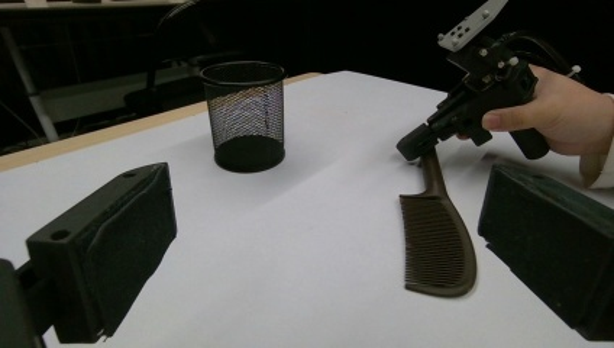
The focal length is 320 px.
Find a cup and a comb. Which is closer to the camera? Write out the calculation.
Cup: pixel (248, 139), depth ≈ 32.4 cm
Comb: pixel (440, 253), depth ≈ 24.3 cm
Comparison: 24.3 < 32.4
Answer: comb
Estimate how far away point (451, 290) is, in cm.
21.6
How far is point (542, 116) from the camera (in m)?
0.285
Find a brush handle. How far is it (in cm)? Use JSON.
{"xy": [429, 160], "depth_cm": 34.2}
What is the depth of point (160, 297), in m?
0.209
